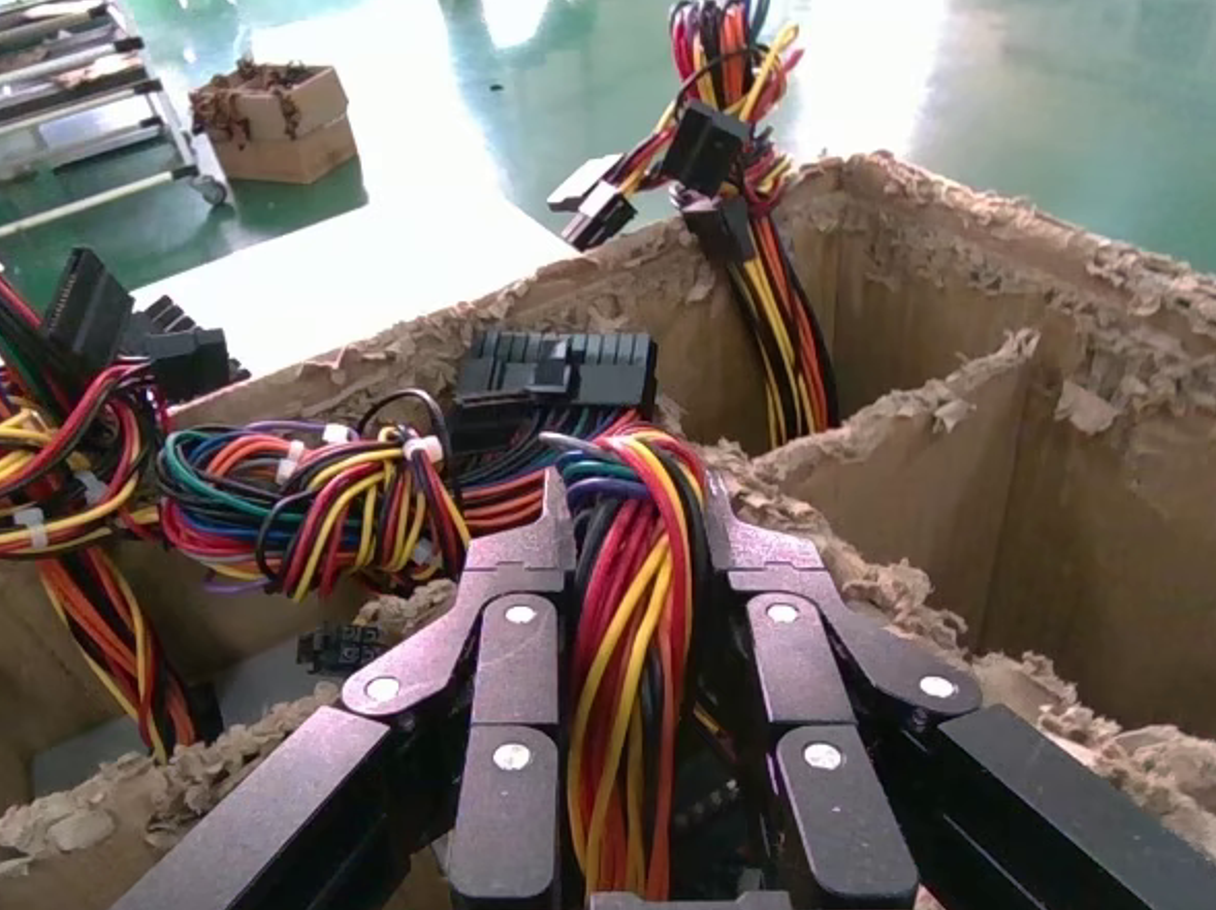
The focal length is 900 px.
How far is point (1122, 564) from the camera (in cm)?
23.2
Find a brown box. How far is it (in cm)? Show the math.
Pixel: (269, 110)
Edge pixels: (193, 116), (349, 127)
Apparent size = √((349 − 193)² + (127 − 116)²) = 156 px
True size ≈ 48.0 cm
Depth = focal length × true size ÷ apparent size = 900 × 48.0 ÷ 156 = 276.9 cm
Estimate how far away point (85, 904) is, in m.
0.165
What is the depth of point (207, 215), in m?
2.773
